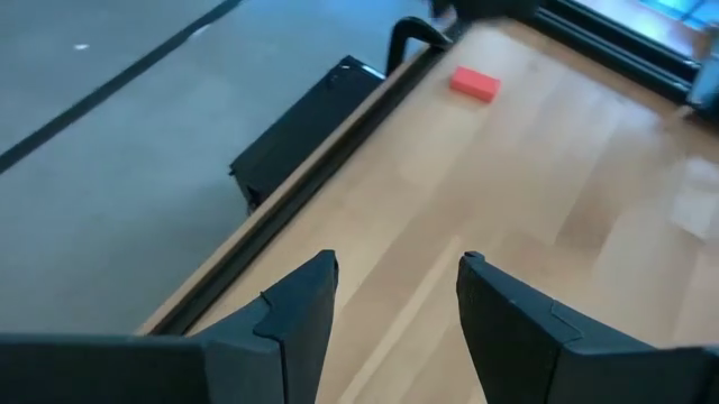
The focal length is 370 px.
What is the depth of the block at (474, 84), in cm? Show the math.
Real size ≈ 6.0 cm
Edges: (453, 76), (496, 92)
Size in pixels = √((496 - 453)² + (92 - 76)²) = 46 px
Depth = focal length · real size / size in pixels = 370 · 6.0 / 46 = 48.3 cm
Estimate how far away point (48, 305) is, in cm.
106.0
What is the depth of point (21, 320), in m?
1.04
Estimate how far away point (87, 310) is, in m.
1.06
